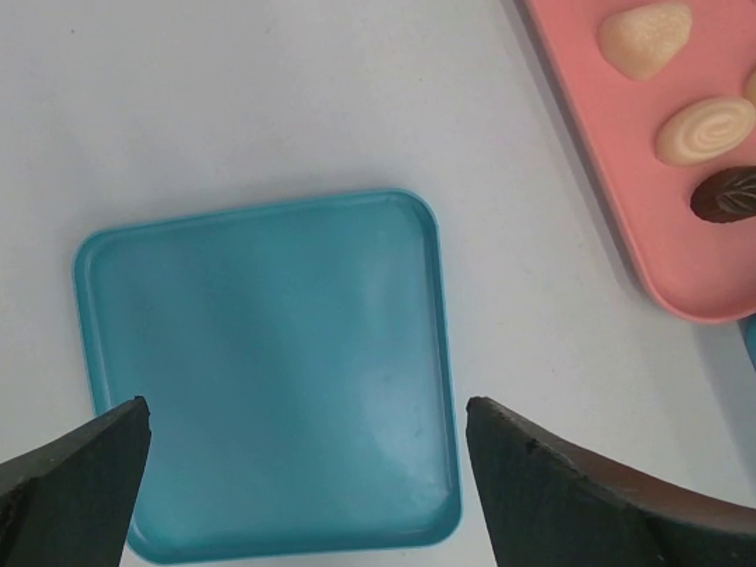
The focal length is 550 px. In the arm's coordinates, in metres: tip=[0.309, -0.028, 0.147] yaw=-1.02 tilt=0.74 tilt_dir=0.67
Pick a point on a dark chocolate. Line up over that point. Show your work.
Dark chocolate: pixel (723, 197)
Going straight down, the gripper lands at: (338, 335)
Offset right in the picture ≈ 0.176 m
Offset up in the picture ≈ 0.065 m
Picture right, in the arm's axes = (cos(yaw), sin(yaw)) = (cos(-1.02), sin(-1.02)) = (0.523, -0.852)
Picture up, in the arm's axes = (-sin(yaw), cos(yaw)) = (0.852, 0.523)
Move = offset right · picture right + offset up · picture up = 0.176 · (0.523, -0.852) + 0.065 · (0.852, 0.523) = (0.147, -0.116) m
Target = tip + move = (0.309, -0.028) + (0.147, -0.116) = (0.456, -0.144) m
Length of the move = √(0.147² + (-0.116)²) = 0.187 m
Lined up to begin with (within 0.02 m)? 0.187 ≥ 0.02, so no
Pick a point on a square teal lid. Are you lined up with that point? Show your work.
Square teal lid: pixel (277, 336)
Going straight down, the gripper lands at: (338, 335)
Offset right in the picture ≈ -0.032 m
Offset up in the picture ≈ -0.001 m
Picture right, in the arm's axes = (cos(yaw), sin(yaw)) = (cos(-1.02), sin(-1.02)) = (0.523, -0.852)
Picture up, in the arm's axes = (-sin(yaw), cos(yaw)) = (0.852, 0.523)
Move = offset right · picture right + offset up · picture up = -0.032 · (0.523, -0.852) + (-0.001) · (0.852, 0.523) = (-0.018, 0.027) m
Target = tip + move = (0.309, -0.028) + (-0.018, 0.027) = (0.291, -0.001) m
Length of the move = √((-0.018)² + 0.027²) = 0.032 m
Lined up (within 0.02 m)? 0.032 ≥ 0.02, so no
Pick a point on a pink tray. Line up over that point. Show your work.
Pink tray: pixel (694, 265)
Going straight down, the gripper lands at: (338, 335)
Offset right in the picture ≈ 0.174 m
Offset up in the picture ≈ 0.034 m
Picture right, in the arm's axes = (cos(yaw), sin(yaw)) = (cos(-1.02), sin(-1.02)) = (0.523, -0.852)
Picture up, in the arm's axes = (-sin(yaw), cos(yaw)) = (0.852, 0.523)
Move = offset right · picture right + offset up · picture up = 0.174 · (0.523, -0.852) + 0.034 · (0.852, 0.523) = (0.120, -0.130) m
Target = tip + move = (0.309, -0.028) + (0.120, -0.130) = (0.429, -0.158) m
Length of the move = √(0.120² + (-0.130)²) = 0.177 m
Lined up to begin with (within 0.02 m)? 0.177 ≥ 0.02, so no
